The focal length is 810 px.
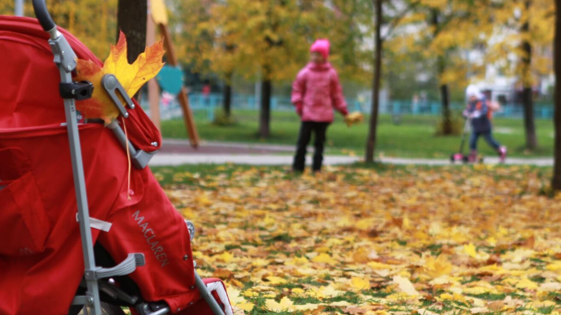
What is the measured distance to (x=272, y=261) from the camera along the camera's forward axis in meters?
5.25

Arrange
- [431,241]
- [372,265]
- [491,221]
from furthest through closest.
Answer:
[491,221]
[431,241]
[372,265]

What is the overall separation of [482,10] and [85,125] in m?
20.9

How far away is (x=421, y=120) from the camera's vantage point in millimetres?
41089

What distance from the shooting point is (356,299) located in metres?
4.32

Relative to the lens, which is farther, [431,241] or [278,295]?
[431,241]

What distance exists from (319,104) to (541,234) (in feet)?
14.0

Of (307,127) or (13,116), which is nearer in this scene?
(13,116)

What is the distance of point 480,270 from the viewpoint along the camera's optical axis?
5106mm

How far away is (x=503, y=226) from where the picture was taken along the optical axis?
23.8ft

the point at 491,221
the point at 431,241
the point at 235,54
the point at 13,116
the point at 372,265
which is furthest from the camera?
the point at 235,54

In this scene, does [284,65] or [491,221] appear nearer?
[491,221]

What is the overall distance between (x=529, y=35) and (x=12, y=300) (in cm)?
2064

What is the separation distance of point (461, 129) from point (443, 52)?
12.5 feet

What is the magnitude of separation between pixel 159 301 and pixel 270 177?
7.82 m

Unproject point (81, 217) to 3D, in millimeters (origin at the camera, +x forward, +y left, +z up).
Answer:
(2126, 522, -157)

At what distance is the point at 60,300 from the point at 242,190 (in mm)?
6753

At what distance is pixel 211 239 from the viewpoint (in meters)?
5.90

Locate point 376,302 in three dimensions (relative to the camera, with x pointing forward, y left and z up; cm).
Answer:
(428, -51, -77)

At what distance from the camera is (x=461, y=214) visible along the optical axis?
7.95 meters

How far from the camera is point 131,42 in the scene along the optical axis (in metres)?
6.23

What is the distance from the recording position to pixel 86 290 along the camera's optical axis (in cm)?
227

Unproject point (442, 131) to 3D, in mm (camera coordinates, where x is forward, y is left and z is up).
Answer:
(28081, -5567, 882)
